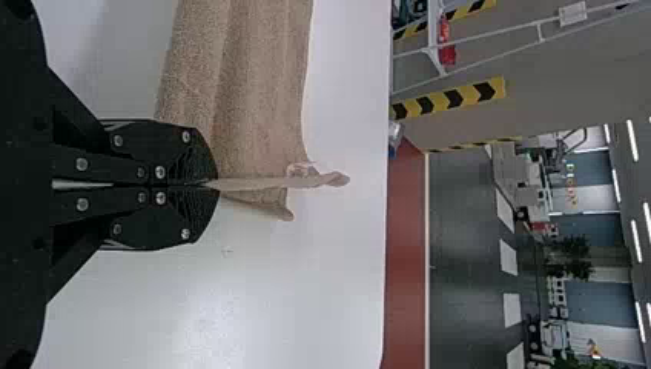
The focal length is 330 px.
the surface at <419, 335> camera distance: 267.3cm
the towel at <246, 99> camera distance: 27.2cm
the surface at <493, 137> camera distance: 259.4cm
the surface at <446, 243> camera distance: 342.1cm
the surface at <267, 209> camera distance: 29.9cm
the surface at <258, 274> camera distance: 28.9cm
